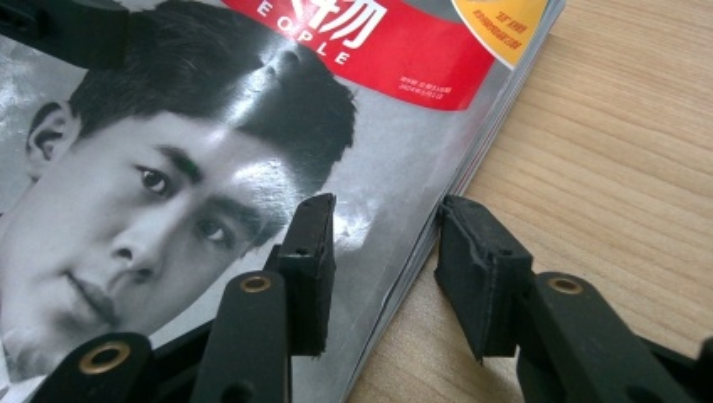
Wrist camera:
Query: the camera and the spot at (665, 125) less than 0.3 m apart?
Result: yes
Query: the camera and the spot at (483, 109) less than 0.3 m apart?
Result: yes
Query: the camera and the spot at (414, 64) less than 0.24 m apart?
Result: yes
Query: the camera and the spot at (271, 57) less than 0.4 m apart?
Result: yes
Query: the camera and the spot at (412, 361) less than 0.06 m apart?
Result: no
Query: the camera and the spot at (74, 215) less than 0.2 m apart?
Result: yes
